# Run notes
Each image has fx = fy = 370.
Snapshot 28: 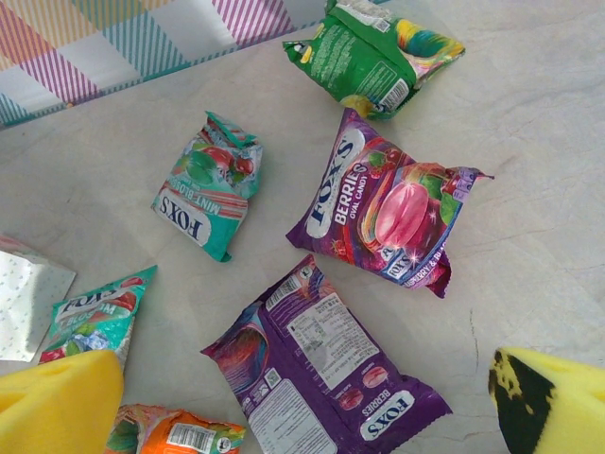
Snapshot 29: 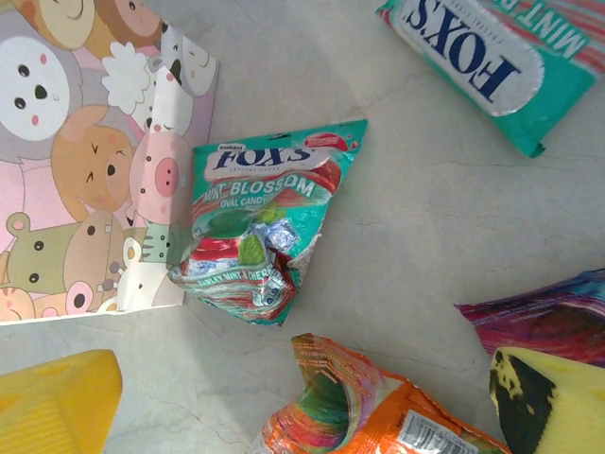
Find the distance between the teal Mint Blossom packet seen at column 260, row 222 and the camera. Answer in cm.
20.7
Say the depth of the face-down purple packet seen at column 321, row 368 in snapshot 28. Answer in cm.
27.7
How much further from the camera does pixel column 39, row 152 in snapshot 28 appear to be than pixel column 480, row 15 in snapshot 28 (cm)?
22.0
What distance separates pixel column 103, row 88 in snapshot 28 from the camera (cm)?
61.8
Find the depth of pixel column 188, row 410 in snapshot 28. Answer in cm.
33.8
